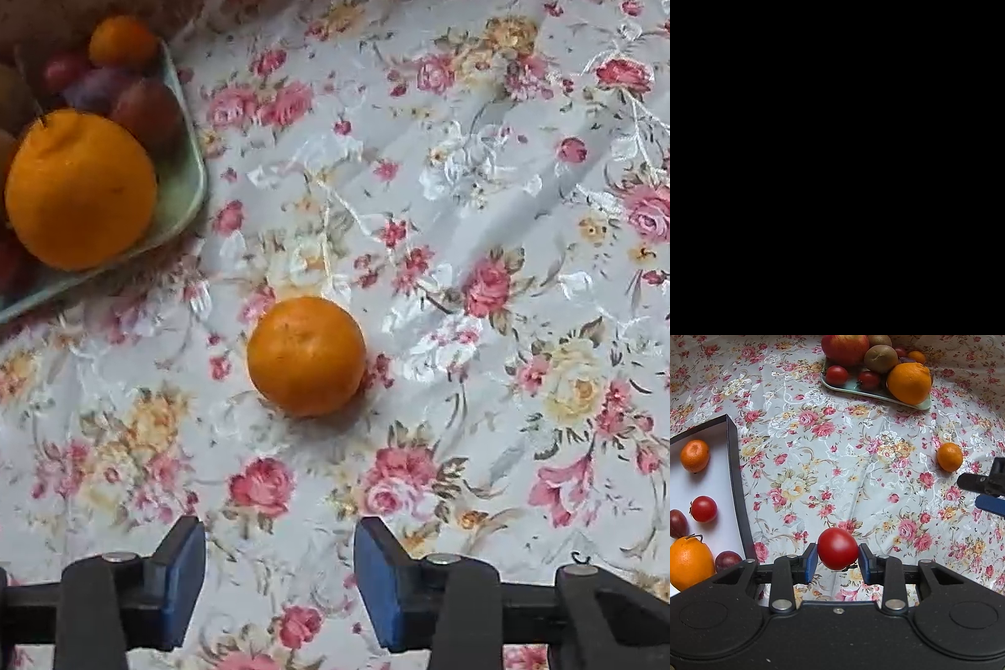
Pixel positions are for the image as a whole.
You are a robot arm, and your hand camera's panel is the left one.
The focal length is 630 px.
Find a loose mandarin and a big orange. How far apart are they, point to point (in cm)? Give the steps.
Loose mandarin: pixel (304, 356), depth ~ 21.3 cm
Big orange: pixel (80, 199), depth ~ 23.3 cm
Difference in the image plane ~ 10.8 cm
Depth difference = 23.3 - 21.3 = 2.0 cm
Distance = sqrt(difference in the image plane**2 + depth difference**2) = sqrt(10.8**2 + 2.0**2) = 11.0 cm
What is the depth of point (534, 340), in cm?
22.2
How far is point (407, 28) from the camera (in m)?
0.277
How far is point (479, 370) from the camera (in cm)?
22.5
